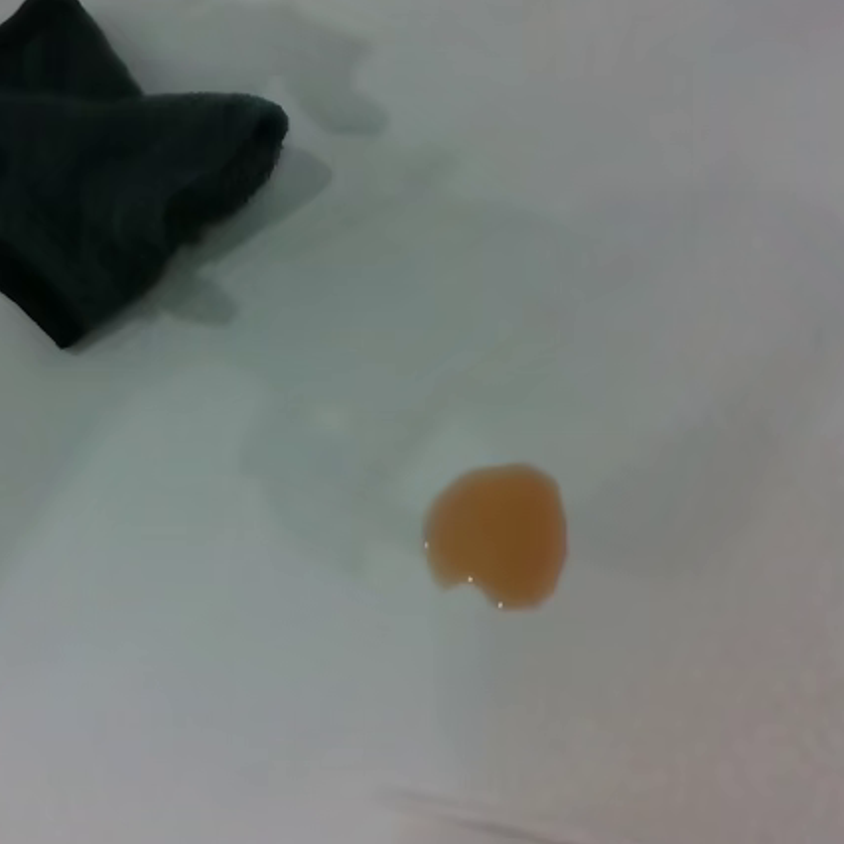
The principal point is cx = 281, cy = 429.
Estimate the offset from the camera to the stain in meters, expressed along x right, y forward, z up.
[0.047, 0.267, -0.023]

